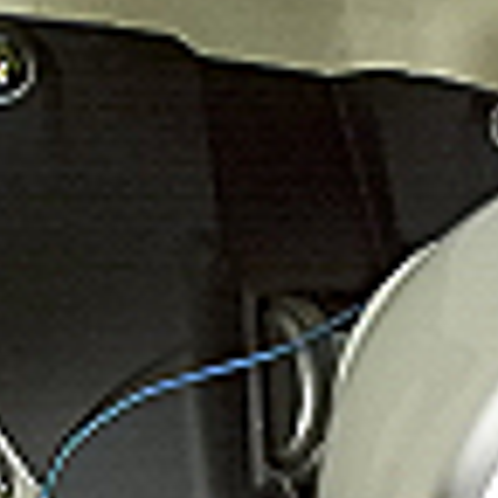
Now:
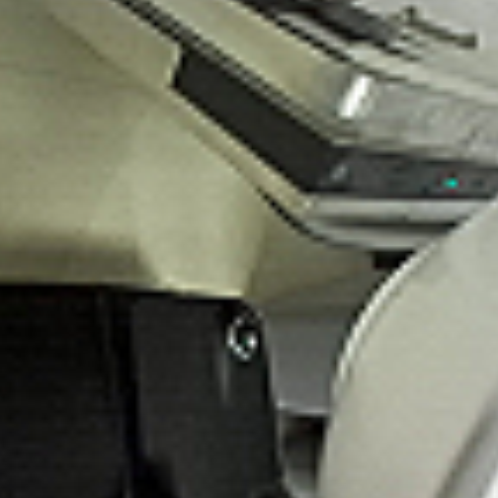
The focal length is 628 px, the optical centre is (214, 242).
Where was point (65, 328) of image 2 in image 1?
[298, 107]
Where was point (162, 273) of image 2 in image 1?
hidden
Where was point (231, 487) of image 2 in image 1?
out of view
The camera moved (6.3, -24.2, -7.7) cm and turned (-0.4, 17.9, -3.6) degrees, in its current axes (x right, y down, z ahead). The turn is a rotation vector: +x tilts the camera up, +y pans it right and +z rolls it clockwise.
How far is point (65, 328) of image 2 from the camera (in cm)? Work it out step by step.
In image 1: (298, 107)
Lens distortion: small
With the camera's turn undone = (298, 107) rotated by (0.4, -17.9, 3.6) degrees = (109, 101)
Shift in y = 101 - 328 = -227 px
Pixels from centre = 101 - 242 = -141 px
Depth = (focal length * move down - pixels from centre * move ahead) / shift = (628 * (-24.2) - (-141) * (-7.7)) / (-227) = (-15197.6 - 1085.7) / (-227) = -16283.3 / (-227) = 71.7 cm
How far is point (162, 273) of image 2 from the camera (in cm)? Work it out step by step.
In image 1: hidden, so can't triangulate
Estimated depth: about 110.9 cm
